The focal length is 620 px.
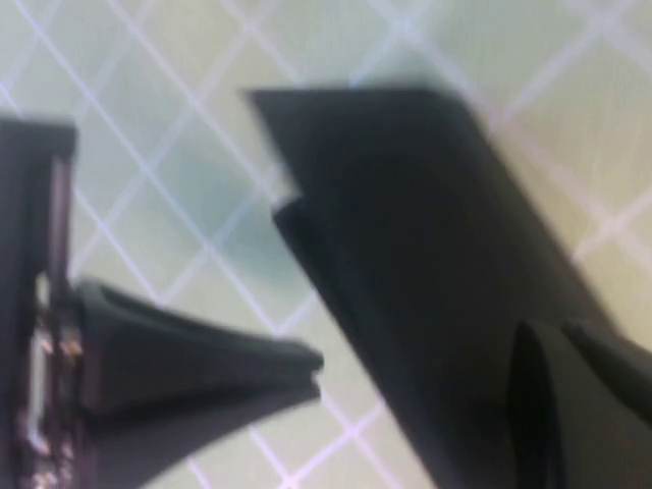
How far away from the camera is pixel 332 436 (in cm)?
23.9

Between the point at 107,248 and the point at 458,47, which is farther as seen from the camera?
the point at 107,248

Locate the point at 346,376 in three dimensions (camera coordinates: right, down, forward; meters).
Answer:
(0.009, 0.045, 0.233)

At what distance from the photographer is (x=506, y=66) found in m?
0.202

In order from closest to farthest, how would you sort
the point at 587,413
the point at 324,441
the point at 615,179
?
the point at 587,413 < the point at 615,179 < the point at 324,441

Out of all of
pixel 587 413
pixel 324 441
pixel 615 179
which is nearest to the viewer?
pixel 587 413

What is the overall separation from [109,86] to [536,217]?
0.642 ft

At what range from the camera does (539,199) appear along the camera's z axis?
196 mm

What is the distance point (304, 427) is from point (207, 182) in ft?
0.353

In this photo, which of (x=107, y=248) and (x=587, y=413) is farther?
(x=107, y=248)

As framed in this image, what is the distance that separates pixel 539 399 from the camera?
95 mm

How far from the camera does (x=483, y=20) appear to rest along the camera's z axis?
20.5 cm

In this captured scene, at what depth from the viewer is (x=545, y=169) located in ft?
0.642

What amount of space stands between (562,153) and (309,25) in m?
0.104

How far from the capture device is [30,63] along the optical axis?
305 mm

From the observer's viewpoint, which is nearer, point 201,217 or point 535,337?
point 535,337

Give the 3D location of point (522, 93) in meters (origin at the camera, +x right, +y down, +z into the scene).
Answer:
(0.064, -0.053, 0.200)

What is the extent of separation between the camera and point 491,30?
20.4cm

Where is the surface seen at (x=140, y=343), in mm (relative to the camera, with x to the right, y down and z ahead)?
(-45, 21, 151)

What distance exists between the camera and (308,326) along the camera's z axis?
0.786 feet

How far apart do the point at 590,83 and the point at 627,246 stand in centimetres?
5.1

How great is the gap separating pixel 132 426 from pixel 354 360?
0.320 ft

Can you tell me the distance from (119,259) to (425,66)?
0.164 metres
